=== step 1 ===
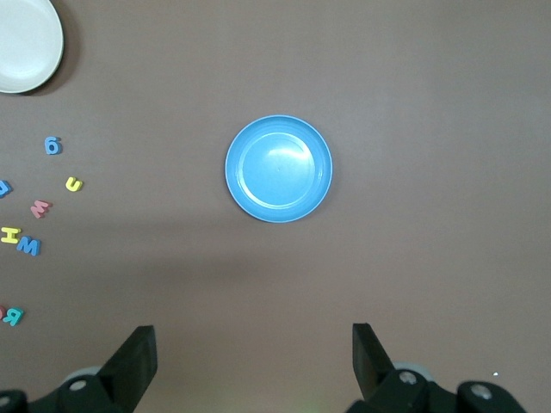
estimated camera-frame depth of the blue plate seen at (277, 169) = 63.1 cm
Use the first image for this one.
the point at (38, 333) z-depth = 67.8 cm
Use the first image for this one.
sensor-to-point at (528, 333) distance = 67.1 cm
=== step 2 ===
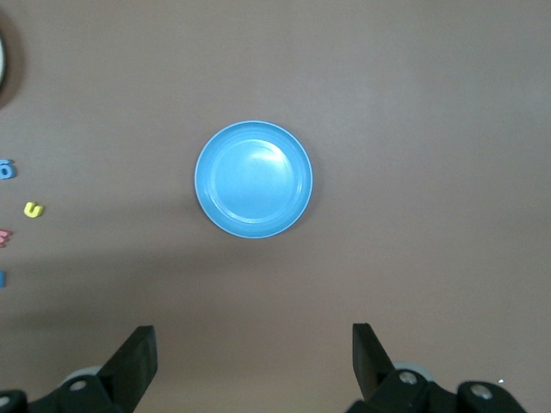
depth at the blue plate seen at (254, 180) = 57.7 cm
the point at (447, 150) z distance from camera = 57.2 cm
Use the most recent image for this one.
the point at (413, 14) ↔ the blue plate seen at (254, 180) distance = 37.7 cm
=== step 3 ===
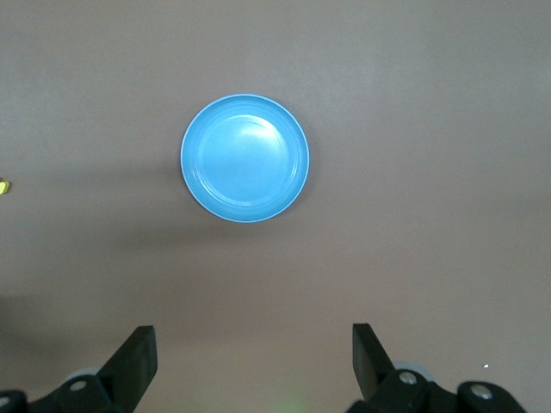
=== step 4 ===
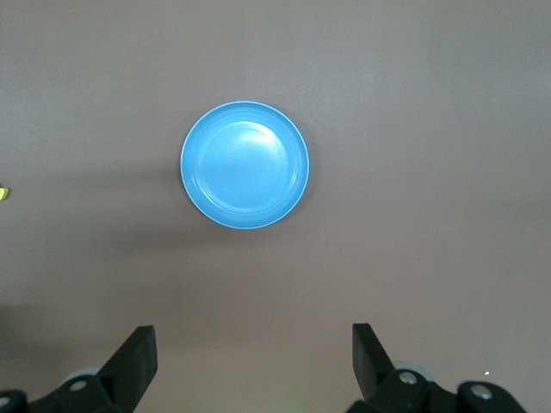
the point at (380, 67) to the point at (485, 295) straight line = 44.9 cm
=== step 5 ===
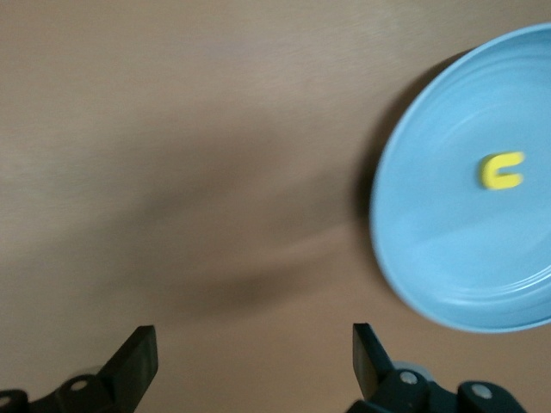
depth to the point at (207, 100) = 20.2 cm
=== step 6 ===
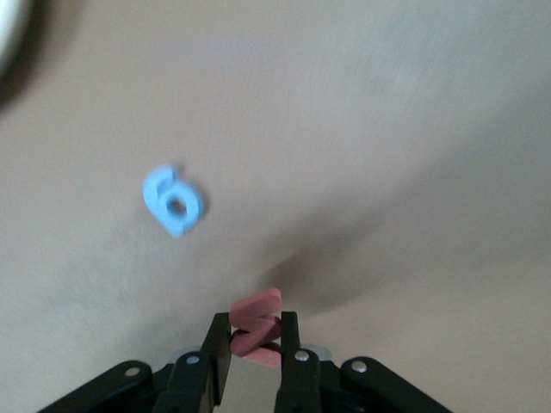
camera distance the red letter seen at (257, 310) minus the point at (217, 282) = -4.2 cm
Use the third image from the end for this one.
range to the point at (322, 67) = 50.5 cm
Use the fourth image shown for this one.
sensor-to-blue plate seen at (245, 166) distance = 53.0 cm
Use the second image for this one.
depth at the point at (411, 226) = 59.3 cm
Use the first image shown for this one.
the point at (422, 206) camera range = 64.2 cm
